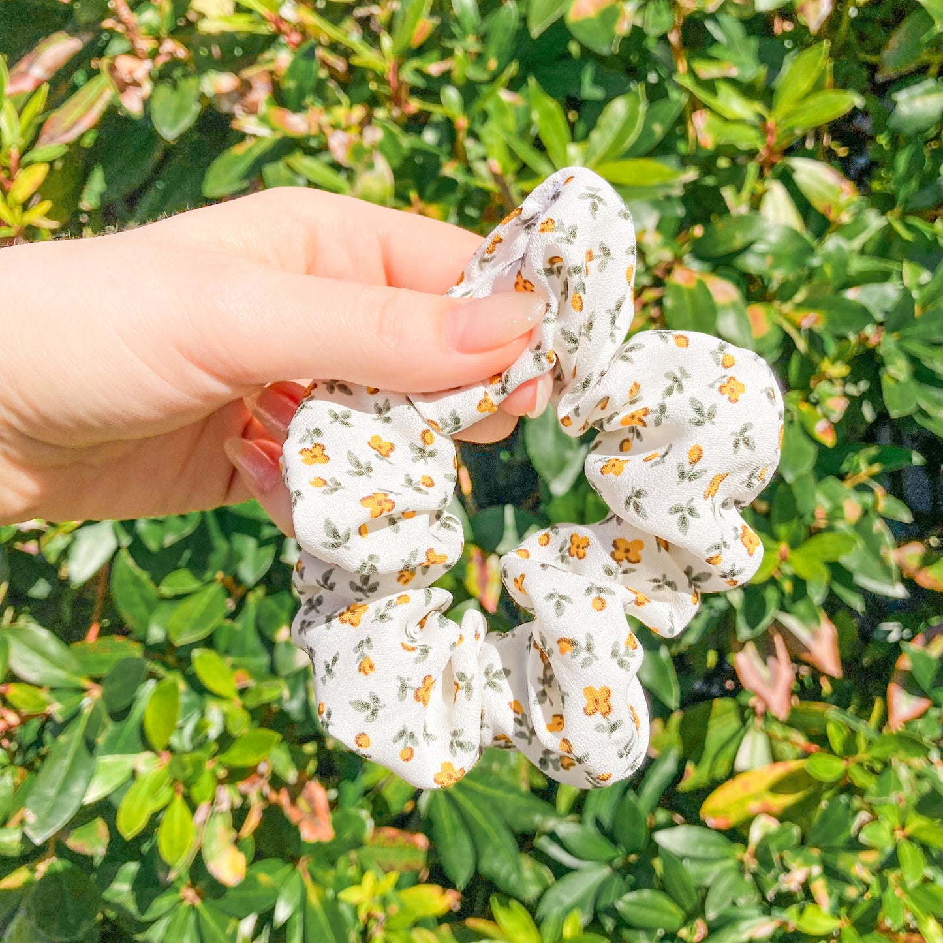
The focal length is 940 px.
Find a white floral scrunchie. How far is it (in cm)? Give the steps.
Position in the image: (556, 573)
Opposite edges: (391, 767), (627, 210)
Size in the image = √((627 - 391)² + (767 - 210)²) = 605 px
Physical size ≈ 12.4 cm
Distance from the camera = focal length · physical size / size in the image = 940 · 12.4 / 605 = 19.3 cm
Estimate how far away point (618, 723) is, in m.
0.189
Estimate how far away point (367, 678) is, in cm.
19.0
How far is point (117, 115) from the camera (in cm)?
24.8
